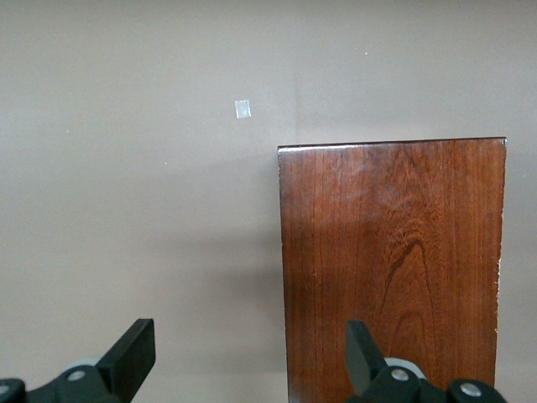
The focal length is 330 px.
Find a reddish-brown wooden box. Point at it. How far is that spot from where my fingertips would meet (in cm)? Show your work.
Where the fingertips would meet: pixel (250, 328), depth ~ 16.4 cm
Reddish-brown wooden box: pixel (394, 269), depth ~ 38.0 cm
Ahead = object depth - fingertip depth = 38.0 - 16.4 = 21.6 cm
Right of the fingertips ~ 15.5 cm
Down from the fingertips ~ 1.3 cm
Straight-line distance = sqrt(ahead**2 + right**2 + down**2) = sqrt(21.6**2 + 15.5**2 + 1.3**2) = 26.6 cm
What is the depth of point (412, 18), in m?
0.537
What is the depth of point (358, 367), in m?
0.125
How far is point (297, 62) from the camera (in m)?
0.548
